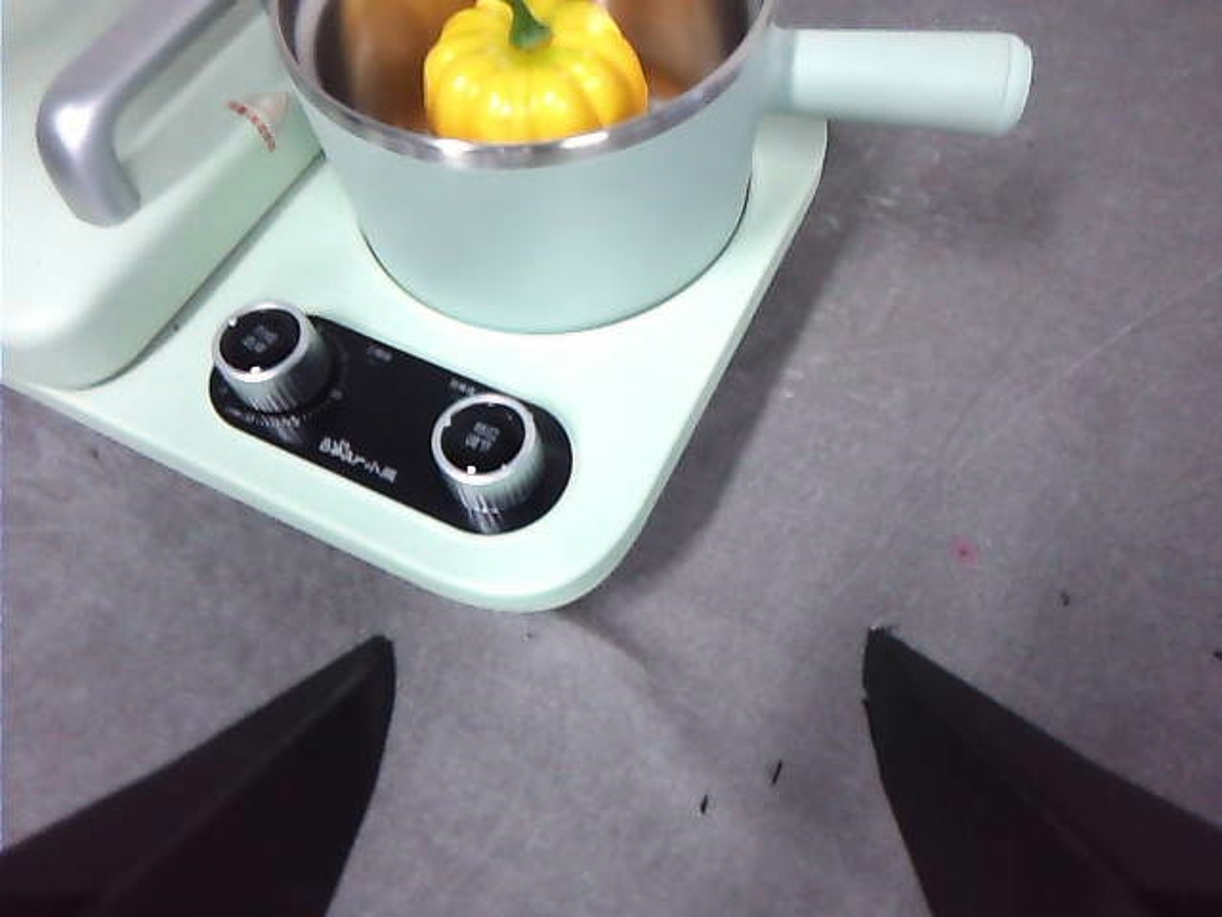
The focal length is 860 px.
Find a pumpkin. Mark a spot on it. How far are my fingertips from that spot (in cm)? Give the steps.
Where the fingertips would meet: at (633, 662), depth: about 12.3 cm
Pumpkin: at (531, 65), depth: about 30.0 cm
Forward = object depth - fingertip depth = 30.0 - 12.3 = 17.7 cm
Right of the fingertips: about -3.4 cm
Down from the fingertips: about -16.5 cm
Straight-line distance = sqrt(forward^2 + right^2 + down^2) = sqrt(17.7^2 + (-3.4)^2 + (-16.5)^2) = 24.4 cm
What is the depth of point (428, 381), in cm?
29.9
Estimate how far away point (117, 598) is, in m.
0.326
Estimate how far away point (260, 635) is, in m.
0.317
